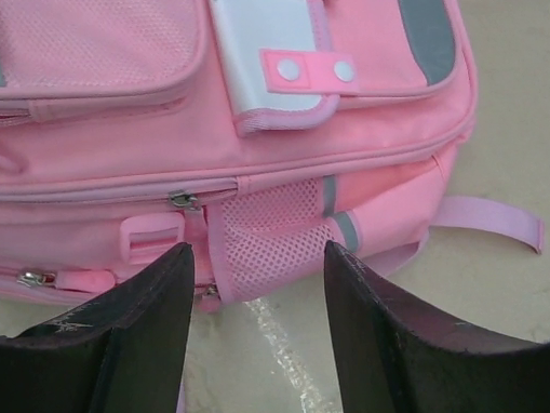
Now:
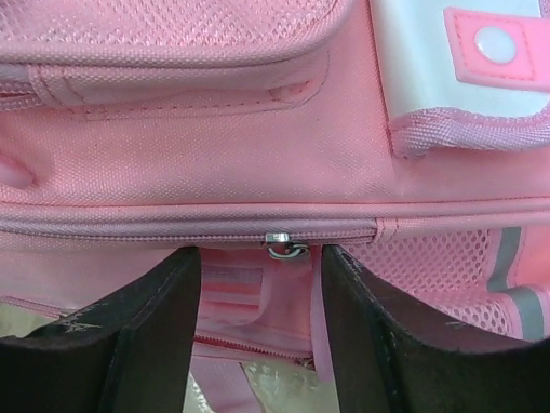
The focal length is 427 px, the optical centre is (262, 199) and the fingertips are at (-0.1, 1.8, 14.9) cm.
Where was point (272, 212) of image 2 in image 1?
[171, 177]
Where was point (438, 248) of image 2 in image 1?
[285, 196]
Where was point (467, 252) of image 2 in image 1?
[304, 197]
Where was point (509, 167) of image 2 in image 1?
[308, 138]
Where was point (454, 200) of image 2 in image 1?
[280, 161]
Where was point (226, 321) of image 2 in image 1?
[144, 257]
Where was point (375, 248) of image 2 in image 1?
[244, 199]
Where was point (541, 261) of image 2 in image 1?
[353, 195]
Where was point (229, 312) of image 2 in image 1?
[147, 250]
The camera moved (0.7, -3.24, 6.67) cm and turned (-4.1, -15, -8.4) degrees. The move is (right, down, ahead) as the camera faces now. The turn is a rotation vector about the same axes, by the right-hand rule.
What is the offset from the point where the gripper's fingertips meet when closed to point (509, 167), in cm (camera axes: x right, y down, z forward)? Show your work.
Match in image 1: (308, 138)
Lens distortion: small
With the camera's turn undone = (308, 138) rotated by (4.1, 15, 8.4) degrees = (440, 118)
Disparity in x = 440 - 509 = -69 px
Pixels from centre = 440 - 262 = 178 px
Depth = (focal length · move right - pixels from centre · move ahead) / disparity = (427 · 0.7 - 178 · 6.67) / (-69) = (298.9 - 1187.26) / (-69) = -888.36 / (-69) = 12.9 cm
Right of the camera = (x - centre x) · depth / focal length = (509 - 262) · 12.9 / 427 = 7.5 cm
Down from the camera = (y - centre y) · depth / focal length = (167 - 199) · 12.9 / 427 = -1.0 cm
Offset = (right, down, depth) - fingertips = (7.5, -1.0, 12.9) - (-0.1, 1.8, 14.9) = (7.6, -2.8, -2.0) cm
If I closed now, would that point be between the fingertips? no
